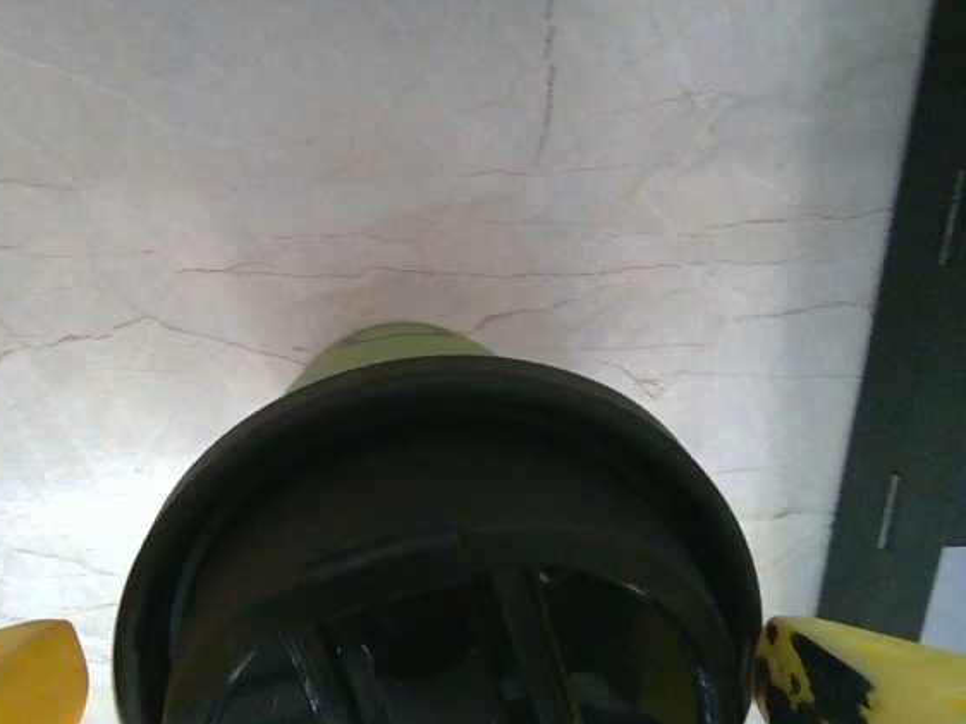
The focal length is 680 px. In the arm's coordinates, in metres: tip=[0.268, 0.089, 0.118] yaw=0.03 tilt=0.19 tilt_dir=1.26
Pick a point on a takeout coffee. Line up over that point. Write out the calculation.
Takeout coffee: pixel (442, 587)
Where the gripper would land: (418, 654)
Gap right in the picture ≈ 0.001 m
Gap up in the picture ≈ 0.020 m
Picture right, in the arm's axes = (cos(yaw), sin(yaw)) = (cos(0.03), sin(0.03)) = (1.000, 0.030)
Picture up, in the arm's axes = (-sin(yaw), cos(yaw)) = (-0.030, 1.000)
Move = gap right × picture right + gap up × picture up = 0.001 × (1.000, 0.030) + 0.020 × (-0.030, 1.000) = (0.000, 0.020) m
New position = tip + move = (0.268, 0.089) + (0.000, 0.020) = (0.268, 0.109) m
Distance to move = √(0.000² + 0.020²) = 0.02000 m
Lined up already (within 0.02 m)? 0.02000 ≥ 0.02, so no
